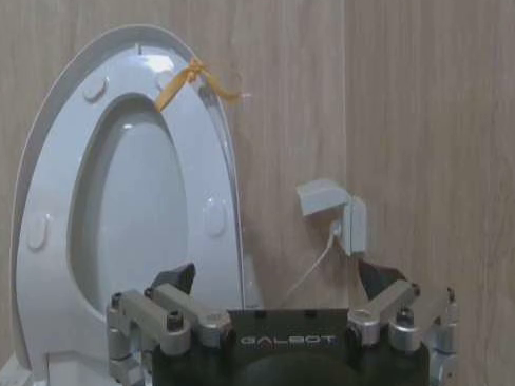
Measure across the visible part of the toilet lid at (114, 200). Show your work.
Physical size ≈ 36.1 cm
Opposite edges: (14, 206), (236, 193)
Size in pixels = √((236 − 14)² + (206 − 193)²) = 222 px
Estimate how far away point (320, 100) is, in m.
0.93
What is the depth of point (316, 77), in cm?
92.6
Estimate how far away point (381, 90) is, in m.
0.70
